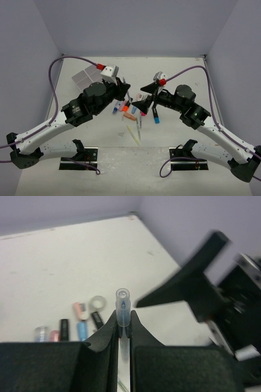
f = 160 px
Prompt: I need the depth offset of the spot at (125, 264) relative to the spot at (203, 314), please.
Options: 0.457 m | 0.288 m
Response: 0.457 m

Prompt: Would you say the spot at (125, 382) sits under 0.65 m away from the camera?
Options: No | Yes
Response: Yes

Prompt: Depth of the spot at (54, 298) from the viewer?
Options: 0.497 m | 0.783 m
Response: 0.497 m

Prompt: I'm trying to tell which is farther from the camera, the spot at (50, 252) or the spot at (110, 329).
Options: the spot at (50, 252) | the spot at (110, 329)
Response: the spot at (50, 252)

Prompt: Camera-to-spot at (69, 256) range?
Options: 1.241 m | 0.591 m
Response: 0.591 m

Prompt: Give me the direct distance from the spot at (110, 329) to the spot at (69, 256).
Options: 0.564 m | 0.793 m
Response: 0.564 m

